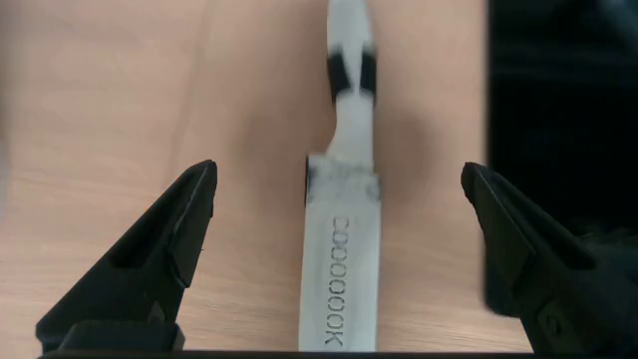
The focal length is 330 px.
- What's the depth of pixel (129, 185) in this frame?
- 191 mm
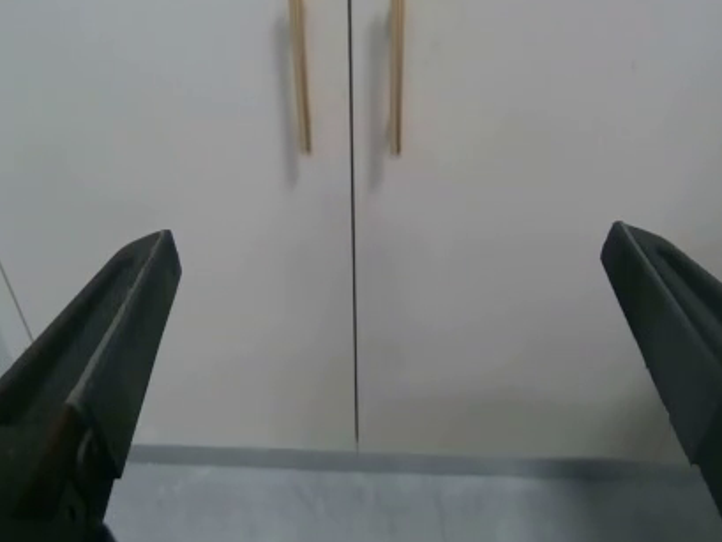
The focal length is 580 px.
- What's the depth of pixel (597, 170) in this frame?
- 544 mm
